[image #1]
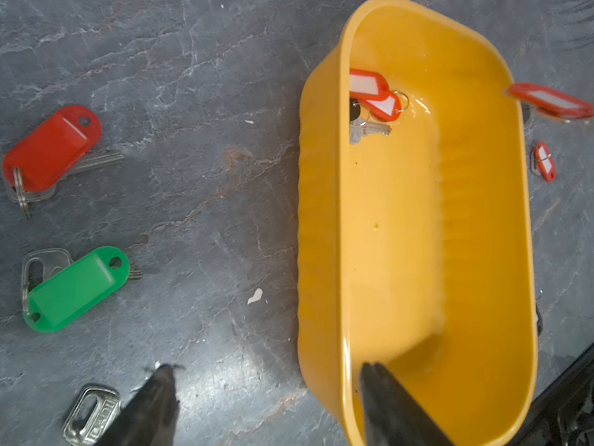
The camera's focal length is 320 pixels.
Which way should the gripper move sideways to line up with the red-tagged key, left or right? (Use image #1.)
left

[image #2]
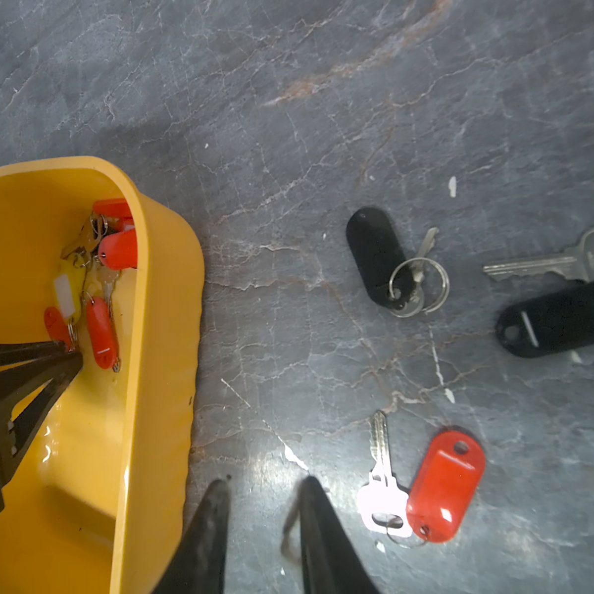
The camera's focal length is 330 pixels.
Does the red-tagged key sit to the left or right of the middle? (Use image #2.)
right

